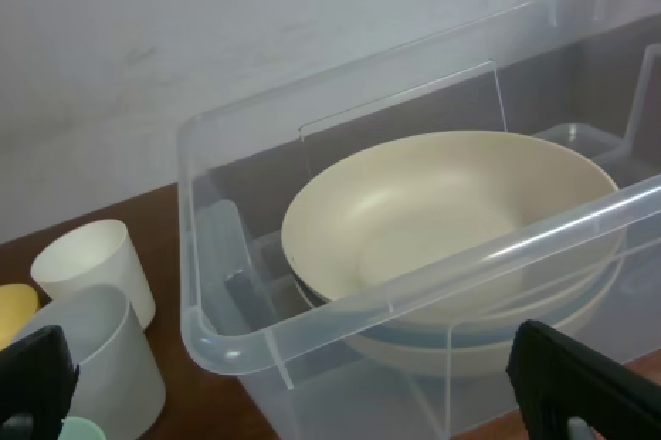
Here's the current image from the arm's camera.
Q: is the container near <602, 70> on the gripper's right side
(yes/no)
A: Yes
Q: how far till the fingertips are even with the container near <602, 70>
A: 34.4 cm
